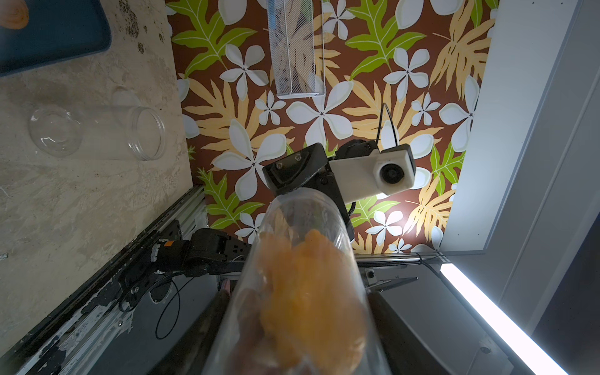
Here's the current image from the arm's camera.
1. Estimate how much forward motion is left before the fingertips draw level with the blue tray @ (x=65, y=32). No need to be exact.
approx. 27 centimeters
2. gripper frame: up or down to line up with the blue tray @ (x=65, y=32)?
up
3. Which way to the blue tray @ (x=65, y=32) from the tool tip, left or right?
left
